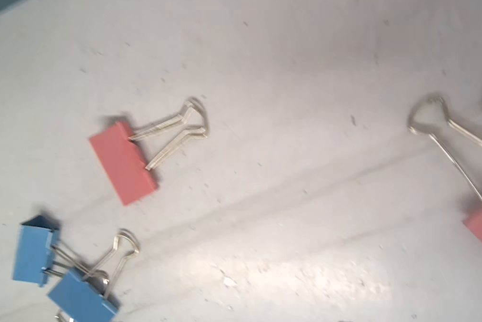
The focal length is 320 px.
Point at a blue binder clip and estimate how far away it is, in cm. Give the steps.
Location: (87, 305)
Edge pixels: (69, 315), (138, 247)
Apparent size = sqrt((138 - 69)^2 + (315 - 247)^2) = 97 px
Actual size: about 7.5 cm
Depth = focal length * actual size / apparent size = 320 * 7.5 / 97 = 24.7 cm
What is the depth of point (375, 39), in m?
0.17
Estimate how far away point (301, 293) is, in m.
0.20
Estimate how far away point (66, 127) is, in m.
0.25
